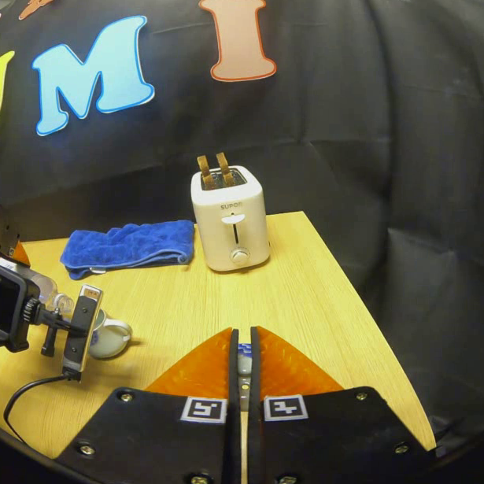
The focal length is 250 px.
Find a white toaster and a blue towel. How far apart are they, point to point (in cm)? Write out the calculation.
White toaster: pixel (228, 206), depth: about 39.6 cm
Blue towel: pixel (151, 244), depth: about 51.5 cm
Difference across the image: about 19.2 cm
Depth difference = 51.5 - 39.6 = 11.9 cm
Distance = sqrt(difference across the image^2 + depth difference^2) = sqrt(19.2^2 + 11.9^2) = 22.6 cm
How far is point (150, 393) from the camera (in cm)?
6.5
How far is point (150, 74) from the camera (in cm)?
46.2
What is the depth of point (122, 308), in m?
0.383
